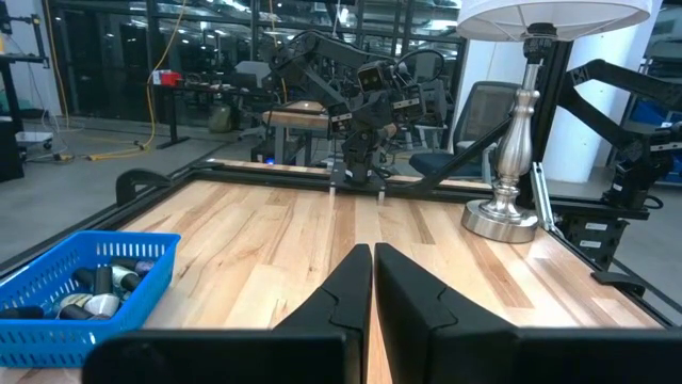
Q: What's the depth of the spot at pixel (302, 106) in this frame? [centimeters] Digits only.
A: 246
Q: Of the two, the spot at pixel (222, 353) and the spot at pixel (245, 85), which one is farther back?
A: spot at pixel (245, 85)
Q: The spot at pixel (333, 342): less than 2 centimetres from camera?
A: Nope
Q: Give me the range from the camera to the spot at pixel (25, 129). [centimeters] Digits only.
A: 422
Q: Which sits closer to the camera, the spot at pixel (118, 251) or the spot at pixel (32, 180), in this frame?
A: spot at pixel (118, 251)
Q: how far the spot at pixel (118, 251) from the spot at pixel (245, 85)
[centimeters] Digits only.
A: 468
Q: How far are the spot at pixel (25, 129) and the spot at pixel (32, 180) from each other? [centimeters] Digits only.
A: 169
